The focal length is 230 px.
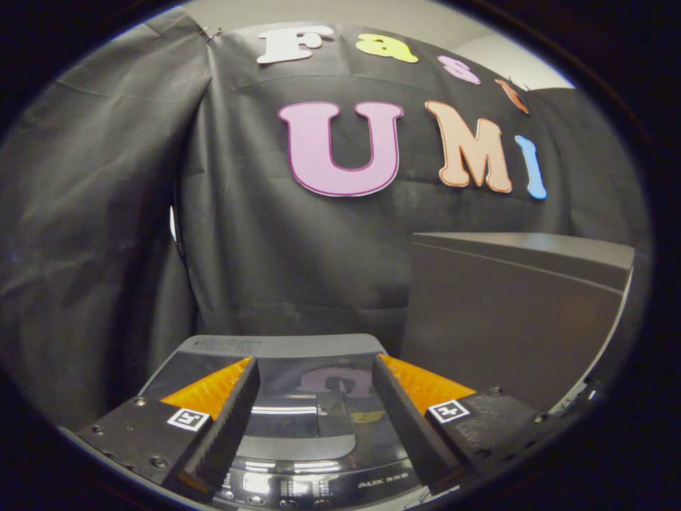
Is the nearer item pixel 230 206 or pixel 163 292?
pixel 163 292

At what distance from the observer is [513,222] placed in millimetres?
536

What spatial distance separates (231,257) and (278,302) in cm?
15.3

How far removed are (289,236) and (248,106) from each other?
412 mm

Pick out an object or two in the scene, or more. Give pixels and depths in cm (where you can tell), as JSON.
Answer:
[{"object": "black cloth wall", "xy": [283, 248], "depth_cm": 48.2}, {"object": "grey box", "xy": [510, 313]}, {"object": "glossy washing machine lid", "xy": [315, 404]}]

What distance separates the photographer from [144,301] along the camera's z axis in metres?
0.303

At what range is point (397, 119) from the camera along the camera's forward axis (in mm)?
465

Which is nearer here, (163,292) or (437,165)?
(163,292)

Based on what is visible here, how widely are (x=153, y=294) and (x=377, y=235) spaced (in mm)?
485

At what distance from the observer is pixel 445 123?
46.9 cm

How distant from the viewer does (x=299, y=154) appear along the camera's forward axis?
46.5cm

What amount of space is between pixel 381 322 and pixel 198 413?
504 mm

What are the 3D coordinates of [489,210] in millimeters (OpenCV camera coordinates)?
(400, -140, 520)

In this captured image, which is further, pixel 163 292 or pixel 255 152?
pixel 255 152

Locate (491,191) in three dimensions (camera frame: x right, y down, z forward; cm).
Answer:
(41.3, -19.9, 51.3)

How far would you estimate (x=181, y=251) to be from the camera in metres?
0.409

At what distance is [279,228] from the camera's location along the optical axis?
0.478 meters

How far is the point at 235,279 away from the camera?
1.513ft
